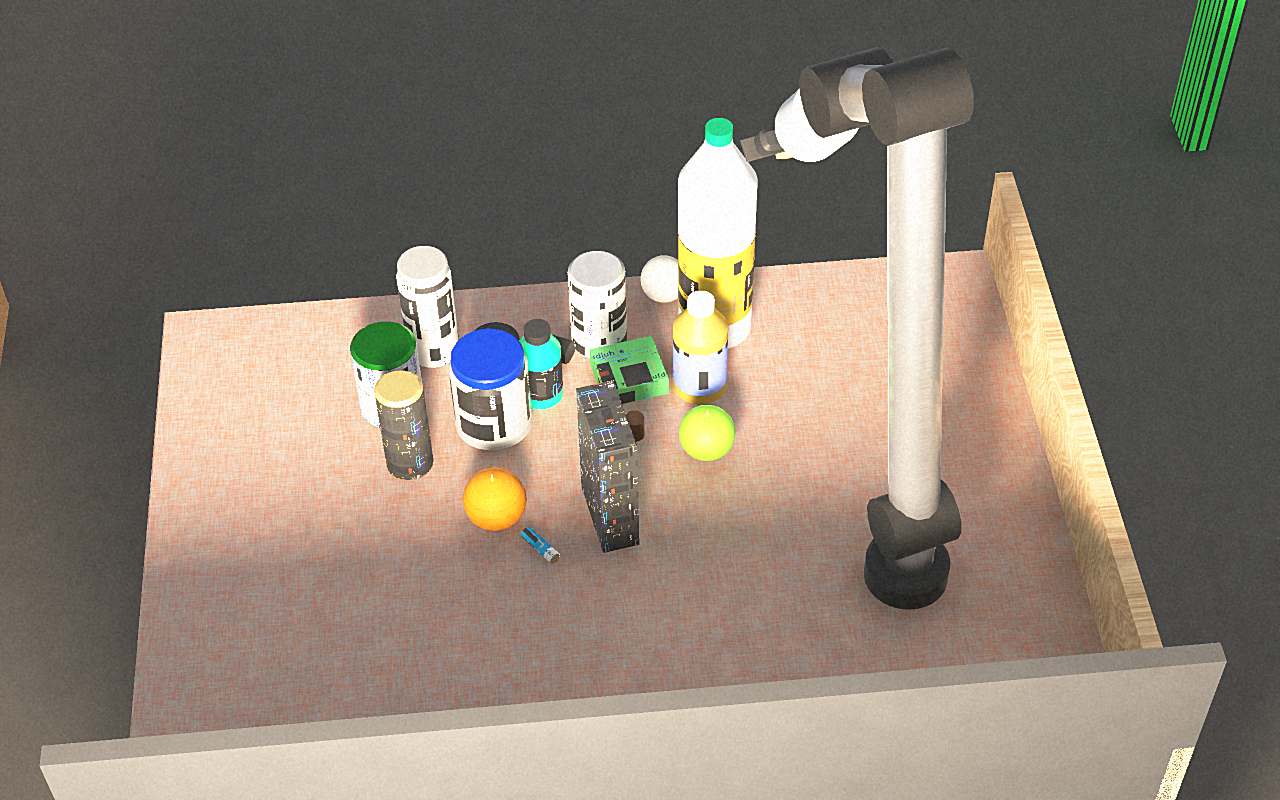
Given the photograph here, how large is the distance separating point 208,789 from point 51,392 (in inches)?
70.62

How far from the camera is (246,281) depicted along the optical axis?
359.4 centimetres

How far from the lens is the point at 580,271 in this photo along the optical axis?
2.30 metres

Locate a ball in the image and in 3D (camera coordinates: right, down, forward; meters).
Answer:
(661,279), at (0.026, -0.144, 2.397)

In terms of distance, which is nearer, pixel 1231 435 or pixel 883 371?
pixel 883 371

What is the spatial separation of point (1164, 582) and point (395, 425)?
146.6 cm

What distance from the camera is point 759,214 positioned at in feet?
12.11

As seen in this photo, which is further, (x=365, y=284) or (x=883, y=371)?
(x=365, y=284)

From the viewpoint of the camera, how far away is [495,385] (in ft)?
7.24

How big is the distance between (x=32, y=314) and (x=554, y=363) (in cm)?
160.0

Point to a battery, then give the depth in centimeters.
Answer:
[540,545], 218.4 centimeters

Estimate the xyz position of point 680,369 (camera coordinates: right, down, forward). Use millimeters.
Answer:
(46, -35, 2300)

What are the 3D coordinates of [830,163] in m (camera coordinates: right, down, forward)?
(0.358, -0.444, 3.777)

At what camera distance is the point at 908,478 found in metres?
2.02

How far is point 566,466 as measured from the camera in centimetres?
227.3

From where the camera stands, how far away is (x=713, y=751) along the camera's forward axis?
1.81 metres

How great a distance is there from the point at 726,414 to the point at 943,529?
0.31 meters

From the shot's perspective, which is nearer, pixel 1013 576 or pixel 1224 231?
pixel 1013 576

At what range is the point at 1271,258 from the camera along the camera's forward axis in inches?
141.70
